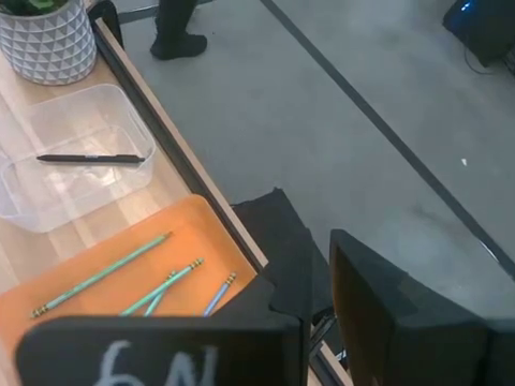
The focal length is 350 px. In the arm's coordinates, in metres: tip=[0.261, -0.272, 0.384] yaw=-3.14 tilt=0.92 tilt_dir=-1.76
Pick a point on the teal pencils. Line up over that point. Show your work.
Teal pencils: pixel (104, 273)
Spot straight below the gripper: (209, 359)
Offset right in the picture ~ -0.145 m
Offset up in the picture ~ 0.094 m
Picture right, in the arm's axes = (cos(yaw), sin(yaw)) = (cos(-3.14), sin(-3.14)) = (-1.000, -0.002)
Picture up, in the arm's axes = (-sin(yaw), cos(yaw)) = (0.002, -1.000)
Move = offset right * picture right + offset up * picture up = -0.145 * (-1.000, -0.002) + 0.094 * (0.002, -1.000) = (0.145, -0.094) m
New position = tip + move = (0.261, -0.272) + (0.145, -0.094) = (0.406, -0.366) m
Distance to move = sqrt(0.145**2 + (-0.094)**2) = 0.173 m
Lined up before the move (within 0.02 m)? 0.173 >= 0.02, so no
